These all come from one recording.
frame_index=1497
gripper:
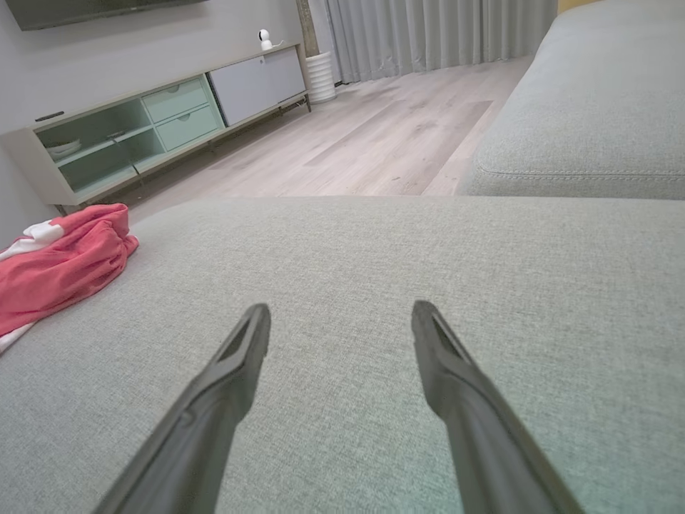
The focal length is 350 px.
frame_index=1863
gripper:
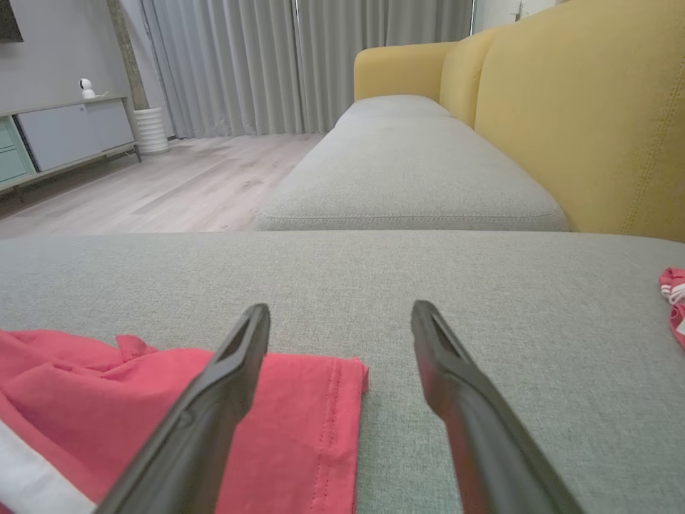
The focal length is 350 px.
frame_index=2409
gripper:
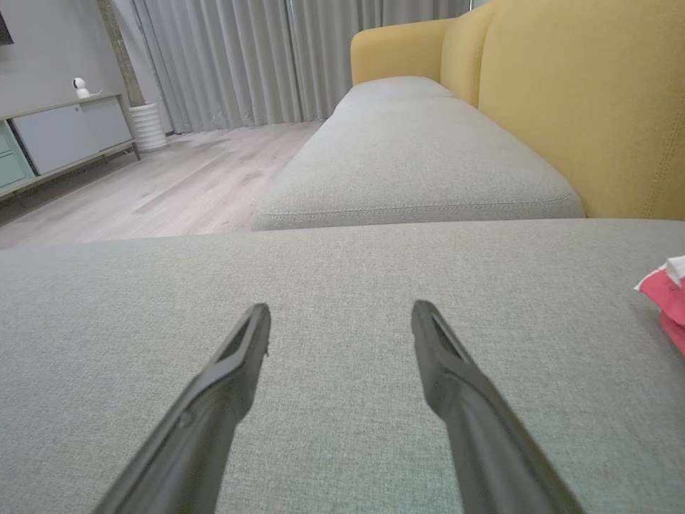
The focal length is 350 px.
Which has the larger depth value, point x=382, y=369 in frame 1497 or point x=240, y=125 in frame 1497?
point x=240, y=125 in frame 1497
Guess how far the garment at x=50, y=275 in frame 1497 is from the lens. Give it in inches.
11.6 in
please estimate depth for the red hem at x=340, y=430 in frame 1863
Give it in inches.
6.4 in
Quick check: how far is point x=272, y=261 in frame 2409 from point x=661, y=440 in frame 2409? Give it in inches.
11.5 in
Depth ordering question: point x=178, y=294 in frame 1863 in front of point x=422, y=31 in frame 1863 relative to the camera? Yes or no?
yes
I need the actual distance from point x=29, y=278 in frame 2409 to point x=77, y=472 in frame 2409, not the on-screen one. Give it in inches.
11.9 in
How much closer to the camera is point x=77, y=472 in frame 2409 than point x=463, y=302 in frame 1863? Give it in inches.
4.3 in
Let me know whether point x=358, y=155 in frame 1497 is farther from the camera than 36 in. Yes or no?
yes
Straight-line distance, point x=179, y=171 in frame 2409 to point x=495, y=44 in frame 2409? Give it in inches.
75.6 in
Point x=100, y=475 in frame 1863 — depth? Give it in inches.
5.5 in
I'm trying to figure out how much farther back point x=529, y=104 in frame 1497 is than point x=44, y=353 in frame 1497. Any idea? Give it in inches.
13.2 in
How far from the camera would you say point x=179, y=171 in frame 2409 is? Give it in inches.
90.7 in
